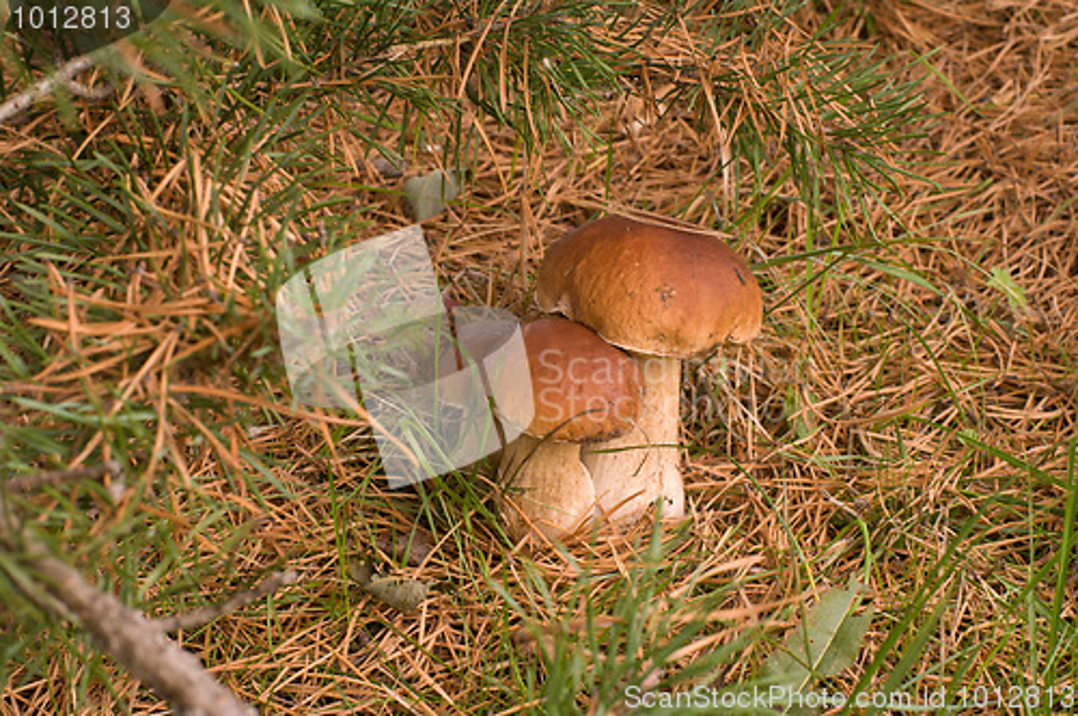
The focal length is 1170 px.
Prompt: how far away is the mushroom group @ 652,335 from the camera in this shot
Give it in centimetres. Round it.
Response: Estimated at 43 cm.

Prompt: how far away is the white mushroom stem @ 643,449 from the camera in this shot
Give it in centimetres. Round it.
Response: Estimated at 47 cm.

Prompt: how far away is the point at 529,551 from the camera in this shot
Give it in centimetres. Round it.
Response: Estimated at 45 cm.

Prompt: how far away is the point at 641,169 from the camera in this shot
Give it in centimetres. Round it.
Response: Estimated at 58 cm.

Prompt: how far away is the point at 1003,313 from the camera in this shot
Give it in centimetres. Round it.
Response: Estimated at 55 cm.

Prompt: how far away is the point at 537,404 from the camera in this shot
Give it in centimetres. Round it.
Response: Estimated at 43 cm.

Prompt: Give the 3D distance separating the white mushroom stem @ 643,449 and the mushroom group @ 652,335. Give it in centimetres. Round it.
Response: ~6 cm

